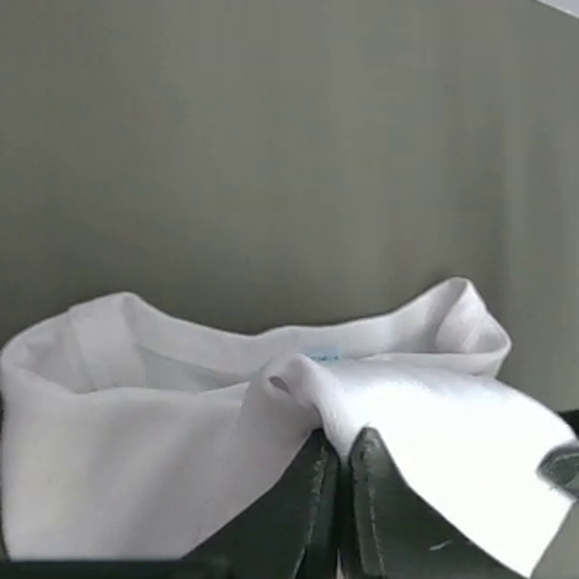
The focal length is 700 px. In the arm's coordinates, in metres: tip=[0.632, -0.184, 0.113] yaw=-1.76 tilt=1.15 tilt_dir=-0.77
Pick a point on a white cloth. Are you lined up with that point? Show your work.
White cloth: pixel (150, 423)
Going straight down, the gripper lands at: (176, 426)
Offset right in the picture ≈ -0.006 m
Offset up in the picture ≈ 0.001 m
Picture right, in the arm's axes = (cos(yaw), sin(yaw)) = (cos(-1.76), sin(-1.76)) = (-0.188, -0.982)
Picture up, in the arm's axes = (-sin(yaw), cos(yaw)) = (0.982, -0.188)
Move = offset right × picture right + offset up × picture up = -0.006 × (-0.188, -0.982) + 0.001 × (0.982, -0.188) = (0.002, 0.006) m
New position = tip + move = (0.632, -0.184) + (0.002, 0.006) = (0.634, -0.178) m
Distance to move = √(0.002² + 0.006²) = 0.006 m
Lined up (within 0.02 m)? 0.006 < 0.02, so yes
